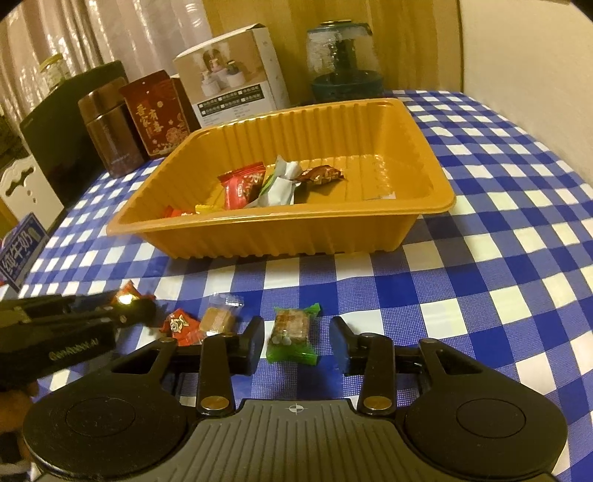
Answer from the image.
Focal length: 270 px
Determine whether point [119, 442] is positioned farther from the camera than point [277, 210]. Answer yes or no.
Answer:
no
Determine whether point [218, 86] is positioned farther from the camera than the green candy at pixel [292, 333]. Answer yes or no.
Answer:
yes
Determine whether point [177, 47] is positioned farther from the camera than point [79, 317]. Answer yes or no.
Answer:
yes
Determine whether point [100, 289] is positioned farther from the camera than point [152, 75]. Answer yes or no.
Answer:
no
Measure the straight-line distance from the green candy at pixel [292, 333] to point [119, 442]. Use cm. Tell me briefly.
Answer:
Looks like 12.5 cm.
